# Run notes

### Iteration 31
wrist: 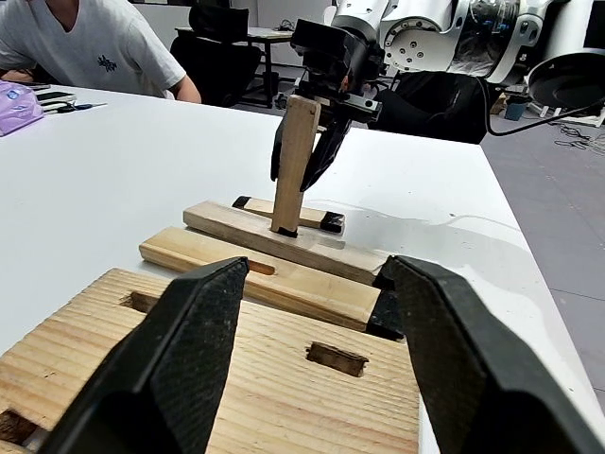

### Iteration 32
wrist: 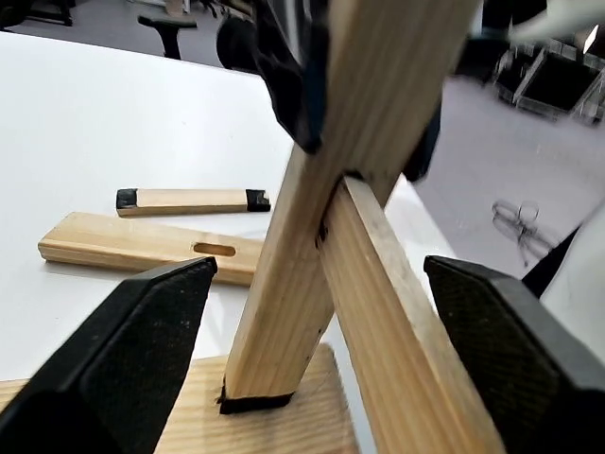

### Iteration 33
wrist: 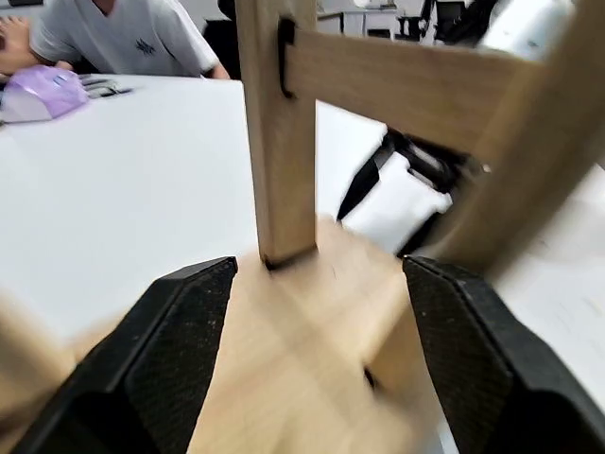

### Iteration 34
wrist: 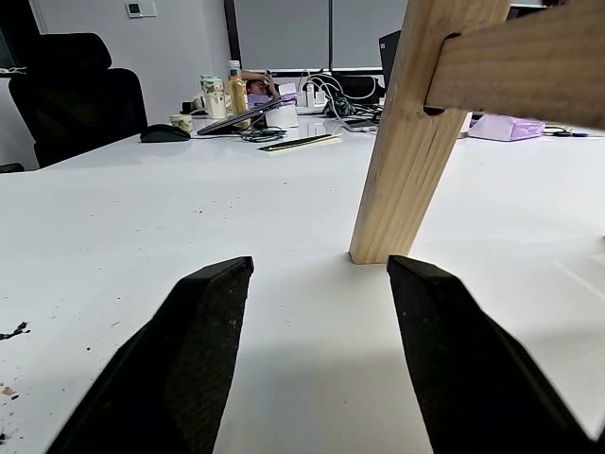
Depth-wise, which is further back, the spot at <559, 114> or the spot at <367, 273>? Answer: The spot at <367, 273>.
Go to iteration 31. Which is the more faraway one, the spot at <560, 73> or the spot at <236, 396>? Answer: The spot at <560, 73>.
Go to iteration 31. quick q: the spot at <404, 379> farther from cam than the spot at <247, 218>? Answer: No.
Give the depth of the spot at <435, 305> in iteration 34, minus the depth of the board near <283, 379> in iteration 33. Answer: -0.071 m.
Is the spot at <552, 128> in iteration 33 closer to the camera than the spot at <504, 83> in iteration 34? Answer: Yes.
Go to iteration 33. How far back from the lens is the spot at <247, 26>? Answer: Approx. 0.131 m.
